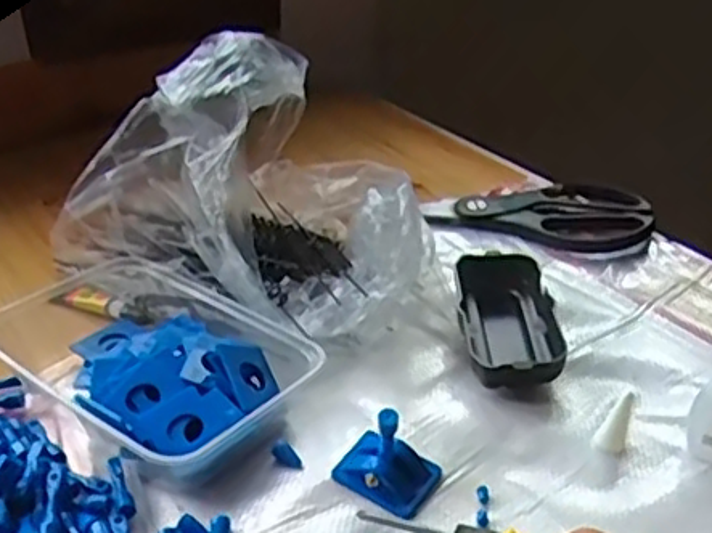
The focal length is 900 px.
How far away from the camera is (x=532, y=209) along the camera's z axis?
650mm

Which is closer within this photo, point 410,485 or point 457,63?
point 410,485

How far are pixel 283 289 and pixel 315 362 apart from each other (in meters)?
0.070

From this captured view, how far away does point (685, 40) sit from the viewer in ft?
4.621

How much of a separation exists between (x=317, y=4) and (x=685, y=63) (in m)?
0.737

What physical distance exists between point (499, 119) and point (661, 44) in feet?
0.927

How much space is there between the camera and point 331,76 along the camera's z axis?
98.4cm

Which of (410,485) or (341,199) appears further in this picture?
(341,199)

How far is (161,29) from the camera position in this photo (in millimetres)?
806

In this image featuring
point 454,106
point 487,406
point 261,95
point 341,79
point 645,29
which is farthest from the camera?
point 454,106

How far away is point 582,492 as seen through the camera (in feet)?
1.403

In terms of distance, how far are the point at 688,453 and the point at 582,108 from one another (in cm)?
112.8

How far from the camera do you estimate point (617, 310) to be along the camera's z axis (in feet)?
1.814

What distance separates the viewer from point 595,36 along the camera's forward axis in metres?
1.426

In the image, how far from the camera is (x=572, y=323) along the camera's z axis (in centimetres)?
54.6

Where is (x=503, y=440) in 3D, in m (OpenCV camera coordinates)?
(0.075, 0.088, 0.455)

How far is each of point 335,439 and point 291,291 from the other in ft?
0.339

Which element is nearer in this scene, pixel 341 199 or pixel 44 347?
pixel 44 347

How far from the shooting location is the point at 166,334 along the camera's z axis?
513mm

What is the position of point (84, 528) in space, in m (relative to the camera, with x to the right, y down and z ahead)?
(-0.122, 0.118, 0.405)

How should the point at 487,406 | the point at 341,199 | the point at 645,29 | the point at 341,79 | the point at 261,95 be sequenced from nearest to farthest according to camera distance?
the point at 487,406, the point at 261,95, the point at 341,199, the point at 341,79, the point at 645,29

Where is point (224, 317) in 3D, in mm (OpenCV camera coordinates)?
(-75, 29, 511)

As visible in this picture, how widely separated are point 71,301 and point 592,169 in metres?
1.162
